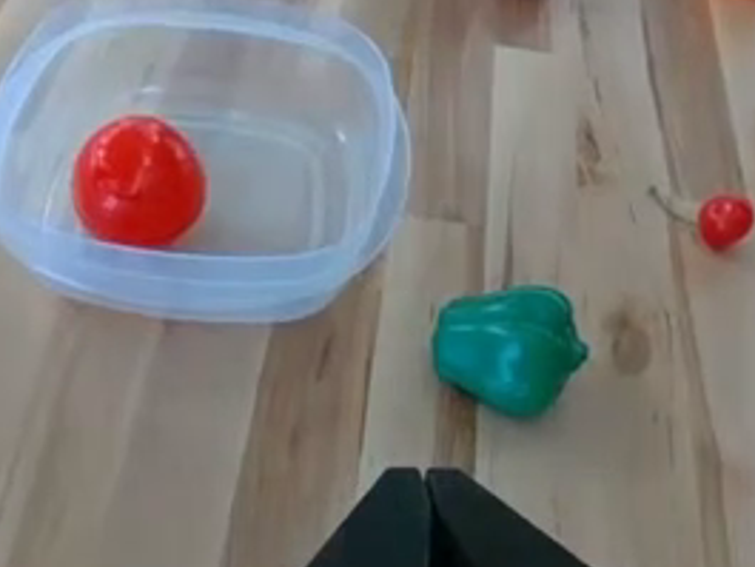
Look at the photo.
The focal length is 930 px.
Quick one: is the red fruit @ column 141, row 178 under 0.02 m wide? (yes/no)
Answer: no
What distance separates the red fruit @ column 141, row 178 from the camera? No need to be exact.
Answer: Maybe 37 cm.
